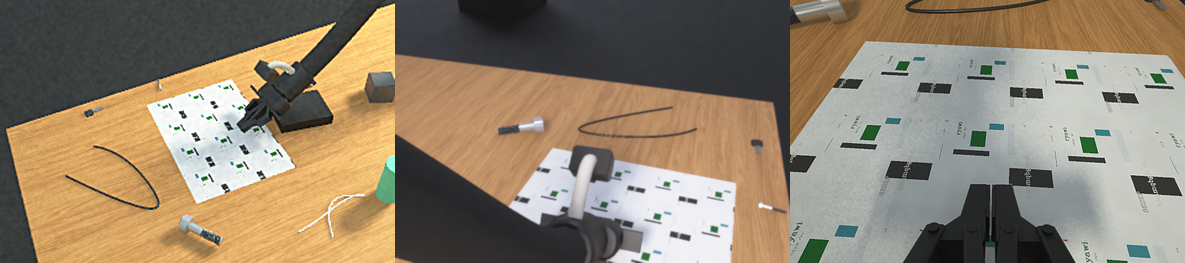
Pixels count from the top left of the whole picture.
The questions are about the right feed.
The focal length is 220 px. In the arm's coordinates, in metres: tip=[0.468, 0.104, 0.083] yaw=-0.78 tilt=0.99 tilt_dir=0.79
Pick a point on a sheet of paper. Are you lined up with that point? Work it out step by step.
Sheet of paper: at (1000, 123)
Where the gripper would land, going straight down: (990, 200)
Gap right in the image ≈ 0.007 m
Gap up in the image ≈ 0.056 m
Image right, in the arm's axes = (cos(yaw), sin(yaw)) = (cos(-0.78), sin(-0.78)) = (0.711, -0.703)
Image up, in the arm's axes = (-sin(yaw), cos(yaw)) = (0.703, 0.711)
Move = gap right × image right + gap up × image up = 0.007 × (0.711, -0.703) + 0.056 × (0.703, 0.711) = (0.044, 0.035) m
Goal = tip + move = (0.468, 0.104) + (0.044, 0.035) = (0.512, 0.139) m
Length of the move = √(0.044² + 0.035²) = 0.056 m
Lined up (within 0.02 m)? 0.056 ≥ 0.02, so no
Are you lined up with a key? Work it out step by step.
Key: at (1157, 4)
Where the gripper would land, going straight down: (990, 200)
Gap right in the image ≈ 0.202 m
Gap up in the image ≈ 0.249 m
Image right, in the arm's axes = (cos(yaw), sin(yaw)) = (cos(-0.78), sin(-0.78)) = (0.711, -0.703)
Image up, in the arm's axes = (-sin(yaw), cos(yaw)) = (0.703, 0.711)
Move = gap right × image right + gap up × image up = 0.202 × (0.711, -0.703) + 0.249 × (0.703, 0.711) = (0.319, 0.035) m
Goal = tip + move = (0.468, 0.104) + (0.319, 0.035) = (0.787, 0.139) m
Length of the move = √(0.319² + 0.035²) = 0.321 m
Lined up (within 0.02 m)? 0.321 ≥ 0.02, so no
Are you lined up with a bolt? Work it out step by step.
Bolt: at (802, 14)
Where the gripper would land, going straight down: (990, 200)
Gap right in the image ≈ -0.189 m
Gap up in the image ≈ 0.175 m
Image right, in the arm's axes = (cos(yaw), sin(yaw)) = (cos(-0.78), sin(-0.78)) = (0.711, -0.703)
Image up, in the arm's axes = (-sin(yaw), cos(yaw)) = (0.703, 0.711)
Move = gap right × image right + gap up × image up = -0.189 × (0.711, -0.703) + 0.175 × (0.703, 0.711) = (-0.011, 0.257) m
Goal = tip + move = (0.468, 0.104) + (-0.011, 0.257) = (0.457, 0.361) m
Length of the move = √((-0.011)² + 0.257²) = 0.257 m
Lined up (within 0.02 m)? 0.257 ≥ 0.02, so no
